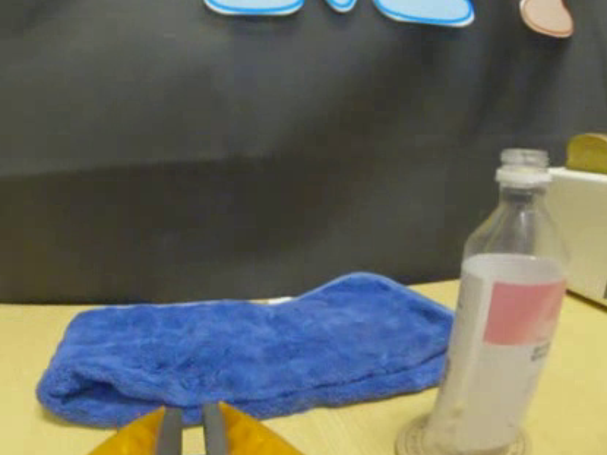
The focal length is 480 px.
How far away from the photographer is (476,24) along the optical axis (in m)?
0.599

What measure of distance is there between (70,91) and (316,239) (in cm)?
36.4

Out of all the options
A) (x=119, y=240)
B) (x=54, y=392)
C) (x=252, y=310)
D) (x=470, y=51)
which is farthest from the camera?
(x=470, y=51)

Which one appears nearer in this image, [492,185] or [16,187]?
[16,187]

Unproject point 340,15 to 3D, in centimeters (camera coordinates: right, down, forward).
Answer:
(6.0, -30.2, 54.2)

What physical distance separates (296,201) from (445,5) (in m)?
0.385

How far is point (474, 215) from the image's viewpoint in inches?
25.43

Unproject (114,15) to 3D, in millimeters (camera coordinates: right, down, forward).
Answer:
(-209, -285, 464)

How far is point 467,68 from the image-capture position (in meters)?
0.606

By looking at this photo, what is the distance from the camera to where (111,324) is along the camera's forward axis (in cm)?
41.8

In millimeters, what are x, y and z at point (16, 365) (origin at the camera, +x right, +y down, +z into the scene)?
(-263, 156, 367)

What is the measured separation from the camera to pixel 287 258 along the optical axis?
0.592 meters

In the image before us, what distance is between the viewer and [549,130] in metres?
0.661

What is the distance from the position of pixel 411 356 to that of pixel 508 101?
46.9 cm

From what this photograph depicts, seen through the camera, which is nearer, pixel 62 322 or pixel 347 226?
pixel 62 322

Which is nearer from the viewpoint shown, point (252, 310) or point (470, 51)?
point (252, 310)

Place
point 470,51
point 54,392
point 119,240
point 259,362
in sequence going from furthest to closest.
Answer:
point 470,51 > point 119,240 > point 259,362 > point 54,392

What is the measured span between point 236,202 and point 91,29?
29.4cm

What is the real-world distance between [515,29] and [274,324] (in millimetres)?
606

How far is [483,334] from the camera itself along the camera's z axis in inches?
9.58

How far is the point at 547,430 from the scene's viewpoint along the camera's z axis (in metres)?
0.283

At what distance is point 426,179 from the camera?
24.40 inches

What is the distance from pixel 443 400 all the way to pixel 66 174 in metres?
0.462
